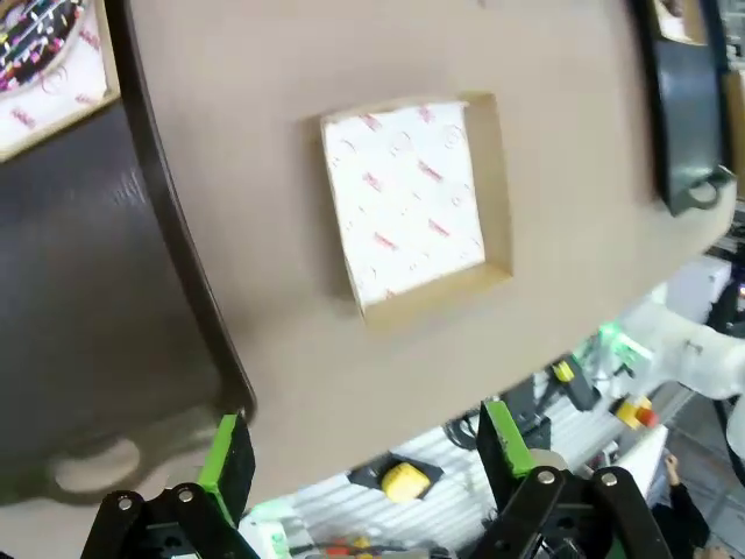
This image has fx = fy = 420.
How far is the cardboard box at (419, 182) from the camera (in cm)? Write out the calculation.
Real span: about 15.0 cm
Endpoints: (405, 100), (442, 304)
Span in the image = sqrt((442 - 405)^2 + (304 - 100)^2) = 207 px
Depth = focal length * real span / span in the image = 420 * 15.0 / 207 = 30.4 cm
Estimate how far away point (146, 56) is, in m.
0.201
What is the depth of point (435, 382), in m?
0.360
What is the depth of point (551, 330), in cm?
40.4
